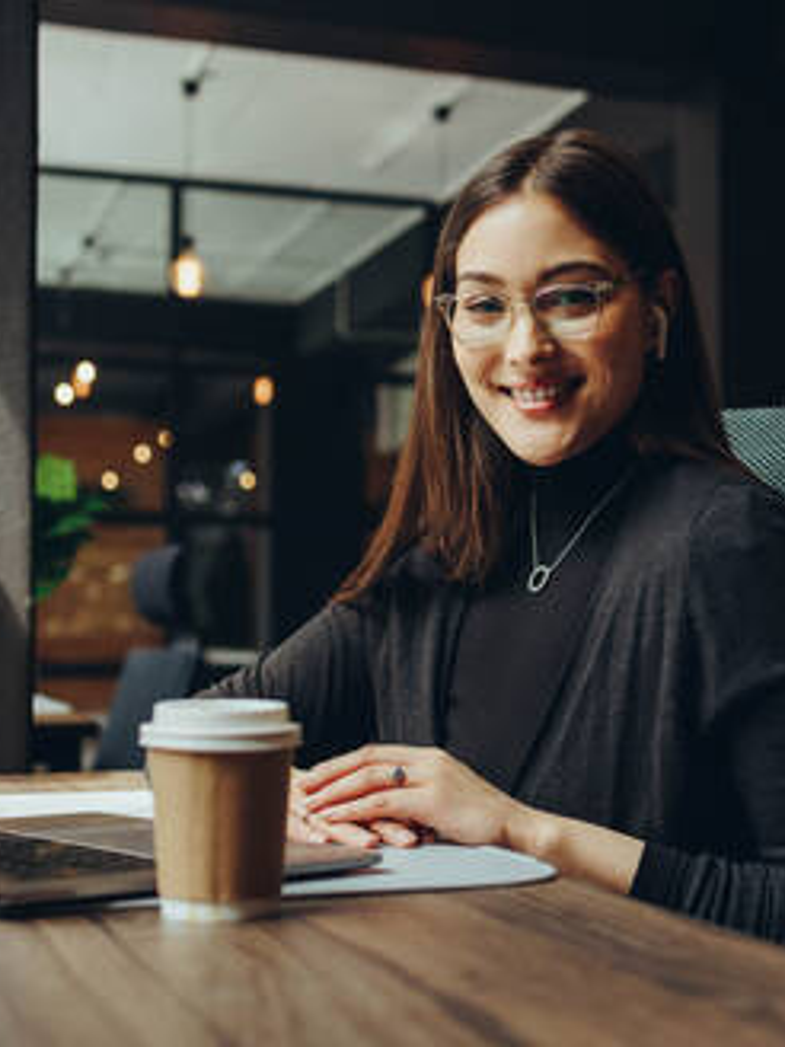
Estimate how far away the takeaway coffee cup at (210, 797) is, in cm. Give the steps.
Edges: (220, 698), (218, 920)
Actual size ≈ 10.8 cm
Size in the image = √((220 − 218)² + (920 − 698)²) = 222 px
Focal length ≈ 1550 px
Depth = focal length × actual size ÷ size in the image = 1550 × 10.8 ÷ 222 = 75.4 cm
